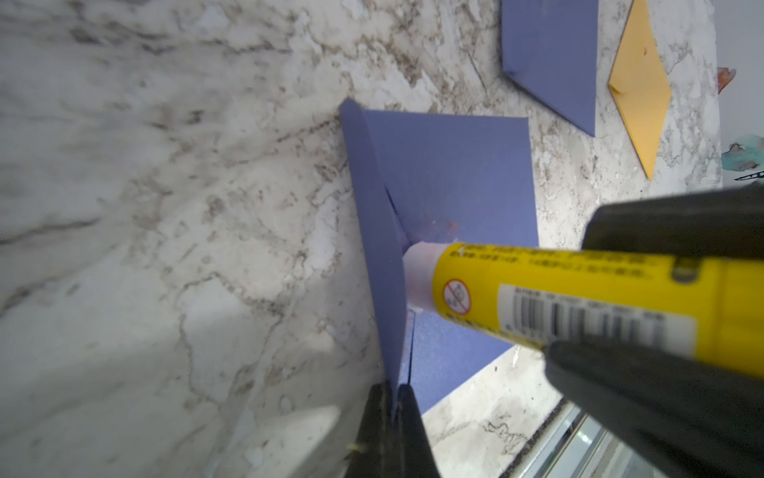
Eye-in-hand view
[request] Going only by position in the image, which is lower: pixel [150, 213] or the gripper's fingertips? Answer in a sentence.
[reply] The gripper's fingertips are lower in the image.
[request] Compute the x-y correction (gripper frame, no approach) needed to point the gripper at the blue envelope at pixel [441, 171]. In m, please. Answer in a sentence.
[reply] To center the blue envelope at pixel [441, 171] on the tool axis, the gripper moves 0.023m right and 0.063m up.
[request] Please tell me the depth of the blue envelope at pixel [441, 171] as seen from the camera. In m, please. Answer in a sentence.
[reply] The blue envelope at pixel [441, 171] is at a depth of 0.108m.
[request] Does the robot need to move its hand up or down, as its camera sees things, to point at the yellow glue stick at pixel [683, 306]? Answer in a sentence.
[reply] Judging by the wrist camera, the tool tip reaches alignment with the yellow glue stick at pixel [683, 306] by moving up.
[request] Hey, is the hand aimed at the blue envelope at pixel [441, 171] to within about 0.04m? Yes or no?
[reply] no
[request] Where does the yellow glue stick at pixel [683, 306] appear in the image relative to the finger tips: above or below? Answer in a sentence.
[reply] In the image, the yellow glue stick at pixel [683, 306] is above the finger tips.
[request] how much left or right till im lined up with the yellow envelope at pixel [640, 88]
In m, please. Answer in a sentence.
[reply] I need to move sideways to line up with the yellow envelope at pixel [640, 88], and the move is 0.224m right.
